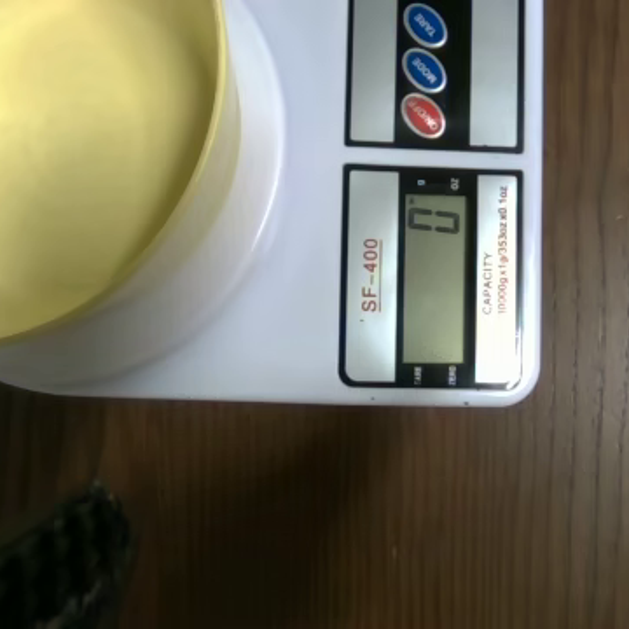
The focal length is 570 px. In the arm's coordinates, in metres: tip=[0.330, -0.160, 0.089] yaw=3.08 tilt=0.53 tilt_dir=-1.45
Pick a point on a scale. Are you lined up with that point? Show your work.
Scale: pixel (352, 296)
Where the gripper would land: (419, 435)
Offset right in the image ≈ -0.020 m
Offset up in the image ≈ 0.044 m
Image right, in the arm's axes = (cos(yaw), sin(yaw)) = (cos(3.08), sin(3.08)) = (-0.998, 0.062)
Image up, in the arm's axes = (-sin(yaw), cos(yaw)) = (-0.062, -0.998)
Move = offset right × image right + offset up × image up = -0.020 × (-0.998, 0.062) + 0.044 × (-0.062, -0.998) = (0.017, -0.045) m
Goal = tip + move = (0.330, -0.160) + (0.017, -0.045) = (0.347, -0.205) m
Distance to move = √(0.017² + (-0.045)²) = 0.048 m
Lined up (within 0.02 m)? 0.048 ≥ 0.02, so no
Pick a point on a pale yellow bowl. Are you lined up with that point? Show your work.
Pale yellow bowl: pixel (30, 116)
Where the gripper would land: (419, 435)
Offset right in the image ≈ -0.110 m
Offset up in the image ≈ 0.093 m
Image right, in the arm's axes = (cos(yaw), sin(yaw)) = (cos(3.08), sin(3.08)) = (-0.998, 0.062)
Image up, in the arm's axes = (-sin(yaw), cos(yaw)) = (-0.062, -0.998)
Move = offset right × image right + offset up × image up = -0.110 × (-0.998, 0.062) + 0.093 × (-0.062, -0.998) = (0.104, -0.100) m
Goal = tip + move = (0.330, -0.160) + (0.104, -0.100) = (0.434, -0.260) m
Distance to move = √(0.104² + (-0.100)²) = 0.144 m
Lined up (within 0.02 m)? 0.144 ≥ 0.02, so no
